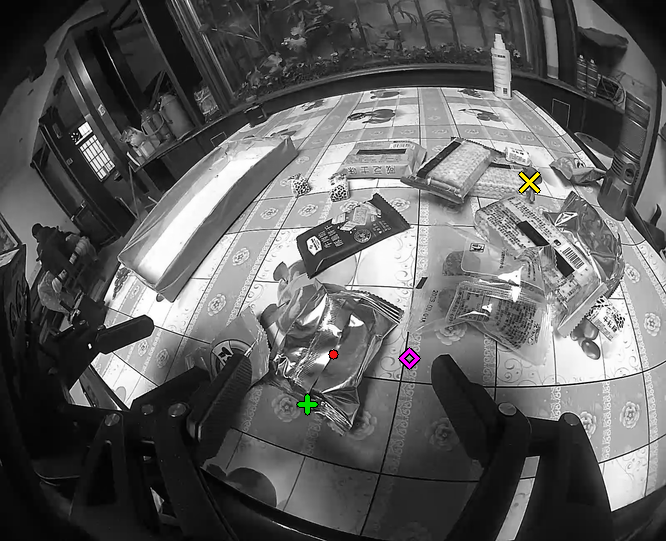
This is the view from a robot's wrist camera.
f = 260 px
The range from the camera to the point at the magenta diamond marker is 15.4 centimetres.
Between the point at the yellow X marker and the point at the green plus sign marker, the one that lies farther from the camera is the point at the yellow X marker.
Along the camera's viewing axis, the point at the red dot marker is 14.4 centimetres out.
